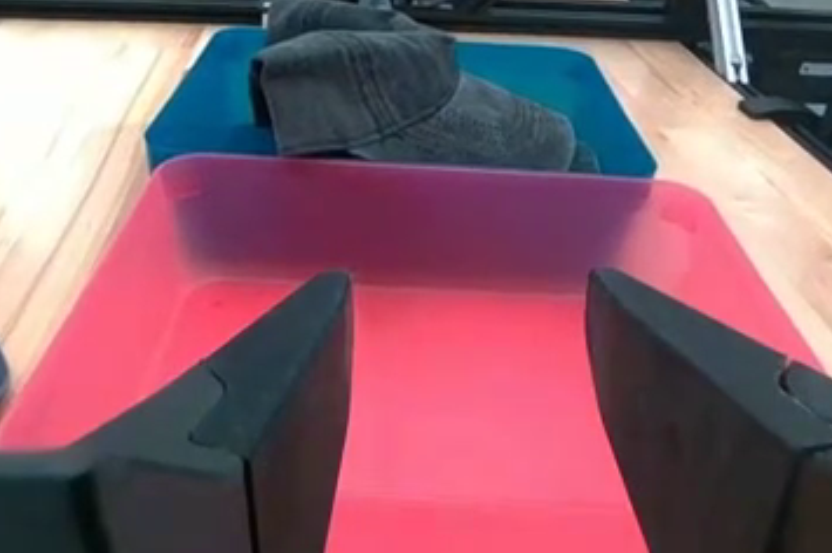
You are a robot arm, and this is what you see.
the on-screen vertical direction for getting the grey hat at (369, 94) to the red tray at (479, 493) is down
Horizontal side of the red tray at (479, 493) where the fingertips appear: left
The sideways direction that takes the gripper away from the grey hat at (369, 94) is right.
